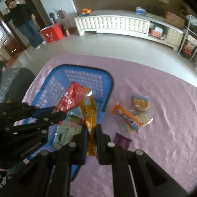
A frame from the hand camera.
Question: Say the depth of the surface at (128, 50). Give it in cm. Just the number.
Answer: 104.5

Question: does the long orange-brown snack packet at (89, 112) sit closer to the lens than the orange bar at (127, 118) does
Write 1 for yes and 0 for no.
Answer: 1

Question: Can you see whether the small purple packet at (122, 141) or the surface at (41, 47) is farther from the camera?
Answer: surface at (41, 47)

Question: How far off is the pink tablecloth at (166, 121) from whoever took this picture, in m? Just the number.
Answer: 0.245

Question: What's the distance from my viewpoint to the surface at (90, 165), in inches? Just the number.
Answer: 8.8

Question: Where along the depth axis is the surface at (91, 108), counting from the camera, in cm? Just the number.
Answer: 11.6

